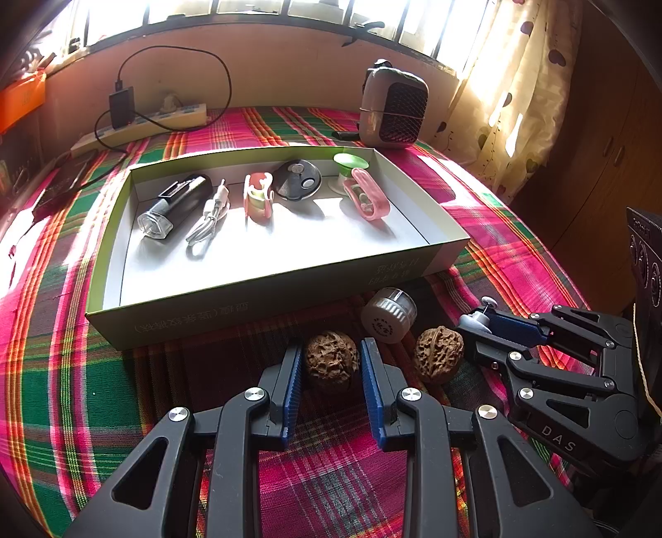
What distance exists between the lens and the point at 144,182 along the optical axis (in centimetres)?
16.4

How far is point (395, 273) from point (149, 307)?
138 mm

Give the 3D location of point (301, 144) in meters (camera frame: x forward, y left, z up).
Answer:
(0.306, 0.040, 0.184)

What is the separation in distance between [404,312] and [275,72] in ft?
1.76

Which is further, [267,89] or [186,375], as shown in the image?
[267,89]

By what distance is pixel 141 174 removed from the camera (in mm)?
157

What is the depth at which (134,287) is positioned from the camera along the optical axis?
4.94 inches

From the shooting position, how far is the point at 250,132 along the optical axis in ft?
1.02

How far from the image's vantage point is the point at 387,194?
24.6cm

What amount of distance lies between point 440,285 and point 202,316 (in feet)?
0.53

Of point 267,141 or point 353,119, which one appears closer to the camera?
point 267,141

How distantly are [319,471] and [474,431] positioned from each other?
0.232 feet

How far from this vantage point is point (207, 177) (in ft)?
0.59

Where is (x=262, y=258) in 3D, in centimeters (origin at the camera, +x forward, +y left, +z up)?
(16.4, 4.5, 1.5)

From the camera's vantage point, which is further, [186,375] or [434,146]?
[434,146]

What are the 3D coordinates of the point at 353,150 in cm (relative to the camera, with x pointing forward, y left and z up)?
(23.9, -2.3, 13.5)

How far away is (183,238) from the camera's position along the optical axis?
159 millimetres

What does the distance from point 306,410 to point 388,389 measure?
1.90 inches

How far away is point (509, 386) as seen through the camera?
98mm

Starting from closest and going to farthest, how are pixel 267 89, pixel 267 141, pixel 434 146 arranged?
pixel 267 141, pixel 267 89, pixel 434 146

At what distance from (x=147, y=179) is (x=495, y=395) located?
312 mm

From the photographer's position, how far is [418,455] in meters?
0.05

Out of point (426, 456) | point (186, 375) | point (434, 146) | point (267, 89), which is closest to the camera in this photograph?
point (426, 456)
